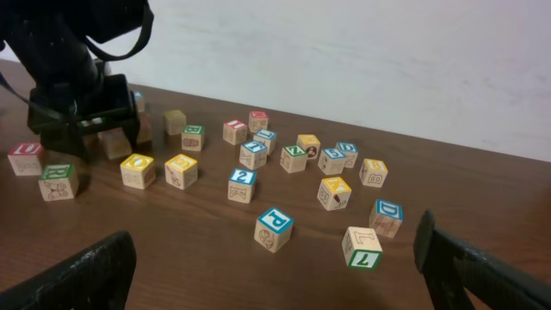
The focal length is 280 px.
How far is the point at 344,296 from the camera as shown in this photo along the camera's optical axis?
27.0 cm

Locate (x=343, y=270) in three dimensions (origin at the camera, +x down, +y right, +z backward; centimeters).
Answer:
(12.4, 7.4, -29.4)

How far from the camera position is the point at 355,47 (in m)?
0.542

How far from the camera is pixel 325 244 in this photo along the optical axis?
0.322 m

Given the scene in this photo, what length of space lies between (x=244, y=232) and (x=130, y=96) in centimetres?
21.1

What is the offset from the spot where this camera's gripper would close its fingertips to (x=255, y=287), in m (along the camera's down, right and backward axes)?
(0.092, -0.017, -0.170)

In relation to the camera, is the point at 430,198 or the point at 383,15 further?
the point at 383,15

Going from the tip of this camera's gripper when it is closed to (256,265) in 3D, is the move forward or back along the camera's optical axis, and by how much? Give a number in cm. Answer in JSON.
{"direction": "forward", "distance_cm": 19.0}

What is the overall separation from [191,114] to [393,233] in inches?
16.16

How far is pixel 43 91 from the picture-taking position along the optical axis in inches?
10.71

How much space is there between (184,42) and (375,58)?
391mm

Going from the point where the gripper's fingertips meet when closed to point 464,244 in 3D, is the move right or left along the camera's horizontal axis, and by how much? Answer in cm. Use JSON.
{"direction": "right", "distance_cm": 5.3}

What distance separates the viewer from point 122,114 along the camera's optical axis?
32.1 cm

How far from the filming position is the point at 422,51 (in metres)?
0.529

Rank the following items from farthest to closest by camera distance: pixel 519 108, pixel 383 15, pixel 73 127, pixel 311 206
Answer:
pixel 519 108 → pixel 383 15 → pixel 311 206 → pixel 73 127

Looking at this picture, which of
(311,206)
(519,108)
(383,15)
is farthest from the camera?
(519,108)

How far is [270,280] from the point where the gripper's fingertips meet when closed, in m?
0.200

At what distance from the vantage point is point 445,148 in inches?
23.33

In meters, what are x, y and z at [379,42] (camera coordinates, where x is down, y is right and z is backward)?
(-0.213, 0.203, -0.532)

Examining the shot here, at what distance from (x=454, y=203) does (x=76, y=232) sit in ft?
1.647

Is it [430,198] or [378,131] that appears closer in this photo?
[430,198]

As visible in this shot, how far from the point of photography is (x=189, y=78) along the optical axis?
62.1cm

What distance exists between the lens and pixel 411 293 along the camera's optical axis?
0.932ft

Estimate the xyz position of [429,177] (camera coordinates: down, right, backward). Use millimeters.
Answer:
(42, 270, -480)

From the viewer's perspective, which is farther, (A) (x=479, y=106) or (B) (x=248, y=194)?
(A) (x=479, y=106)

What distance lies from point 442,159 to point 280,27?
0.409 metres
